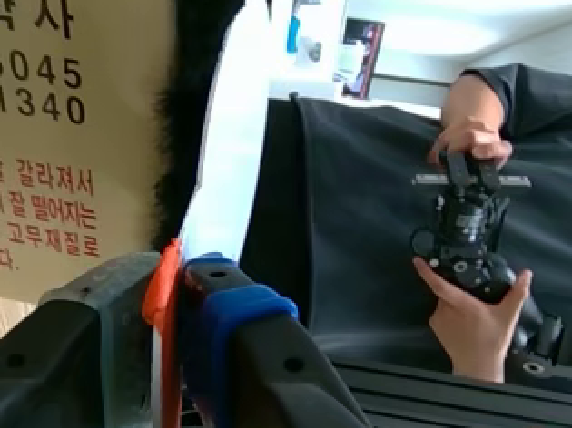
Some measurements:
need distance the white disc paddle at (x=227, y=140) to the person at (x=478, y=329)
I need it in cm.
67.6 centimeters
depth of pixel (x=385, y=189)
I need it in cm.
83.3 centimeters
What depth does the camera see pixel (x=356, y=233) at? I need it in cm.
81.7 centimeters
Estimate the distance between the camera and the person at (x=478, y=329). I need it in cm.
76.8 centimeters
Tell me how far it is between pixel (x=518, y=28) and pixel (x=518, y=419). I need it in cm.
239.2 centimeters
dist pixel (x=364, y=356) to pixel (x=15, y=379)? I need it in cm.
77.1 centimeters
